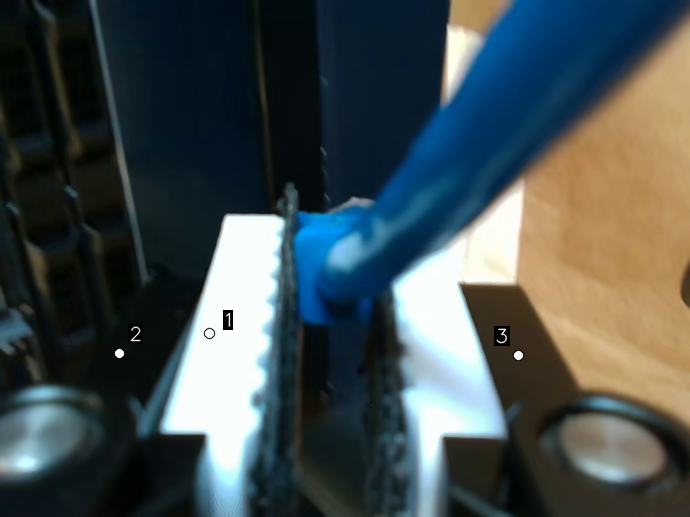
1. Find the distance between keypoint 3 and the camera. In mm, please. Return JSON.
{"answer_mm": 80}
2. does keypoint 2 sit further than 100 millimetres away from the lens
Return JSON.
{"answer": false}
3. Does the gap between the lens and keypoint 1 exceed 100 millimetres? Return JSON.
{"answer": false}
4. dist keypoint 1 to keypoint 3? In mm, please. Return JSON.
{"answer_mm": 38}
